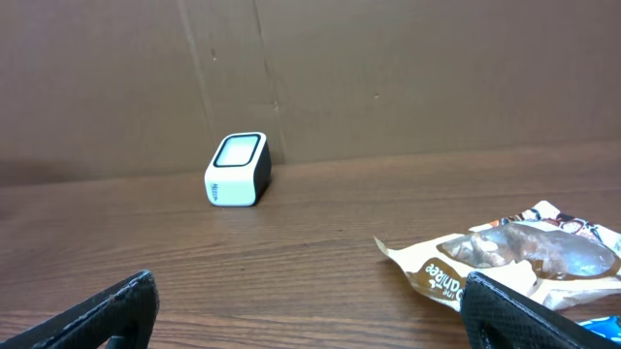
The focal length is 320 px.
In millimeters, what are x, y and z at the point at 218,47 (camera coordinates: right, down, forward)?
(-165, -235, 584)

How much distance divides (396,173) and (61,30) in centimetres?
71.0

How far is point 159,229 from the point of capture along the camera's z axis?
1.635ft

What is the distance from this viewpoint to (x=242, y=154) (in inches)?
21.10

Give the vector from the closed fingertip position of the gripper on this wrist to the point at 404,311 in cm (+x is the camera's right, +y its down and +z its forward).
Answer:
(9.1, 9.6, 20.1)

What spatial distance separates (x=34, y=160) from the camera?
0.780 metres

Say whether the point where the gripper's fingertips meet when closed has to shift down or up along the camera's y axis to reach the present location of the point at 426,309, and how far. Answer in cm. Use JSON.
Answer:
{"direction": "down", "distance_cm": 9.3}

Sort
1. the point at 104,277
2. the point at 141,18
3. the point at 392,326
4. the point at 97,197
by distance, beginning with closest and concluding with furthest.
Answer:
1. the point at 392,326
2. the point at 104,277
3. the point at 141,18
4. the point at 97,197

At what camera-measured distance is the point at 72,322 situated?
6.3 centimetres

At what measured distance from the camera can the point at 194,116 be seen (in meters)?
0.652

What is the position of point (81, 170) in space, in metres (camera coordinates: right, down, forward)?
(-0.554, -0.007, 0.767)

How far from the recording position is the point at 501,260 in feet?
0.952

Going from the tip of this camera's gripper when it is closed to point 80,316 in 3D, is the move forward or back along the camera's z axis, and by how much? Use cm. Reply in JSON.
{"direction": "back", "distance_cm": 2.9}

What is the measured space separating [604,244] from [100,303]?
383mm

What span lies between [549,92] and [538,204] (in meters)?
0.231

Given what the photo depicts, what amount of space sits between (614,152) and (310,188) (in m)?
0.489

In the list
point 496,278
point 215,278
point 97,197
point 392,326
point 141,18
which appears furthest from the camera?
point 97,197

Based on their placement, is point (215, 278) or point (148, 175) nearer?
point (215, 278)

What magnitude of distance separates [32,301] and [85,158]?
45.1cm

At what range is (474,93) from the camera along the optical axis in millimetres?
541

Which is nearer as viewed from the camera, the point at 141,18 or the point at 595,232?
the point at 595,232

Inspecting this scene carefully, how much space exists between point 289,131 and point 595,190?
0.484 m

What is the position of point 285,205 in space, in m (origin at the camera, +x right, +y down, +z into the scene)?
(-0.035, 0.051, 0.507)

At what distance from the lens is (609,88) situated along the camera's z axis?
0.503 m

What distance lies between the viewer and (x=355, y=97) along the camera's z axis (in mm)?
580

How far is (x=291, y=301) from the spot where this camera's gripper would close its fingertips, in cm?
25.3

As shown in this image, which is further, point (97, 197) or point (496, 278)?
point (97, 197)
